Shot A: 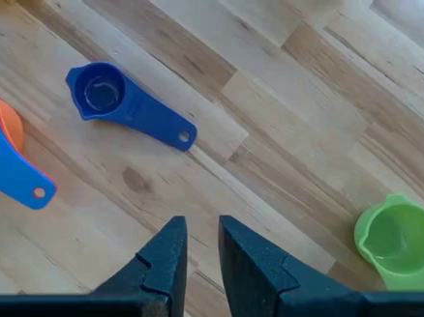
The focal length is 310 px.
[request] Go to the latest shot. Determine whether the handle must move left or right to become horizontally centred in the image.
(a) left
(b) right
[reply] (b)
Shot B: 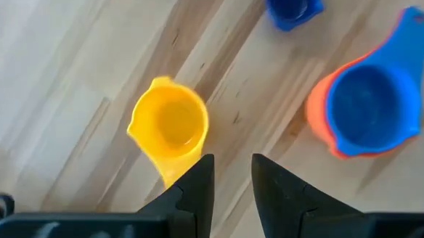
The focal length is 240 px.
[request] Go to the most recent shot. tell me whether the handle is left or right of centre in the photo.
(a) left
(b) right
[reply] (b)
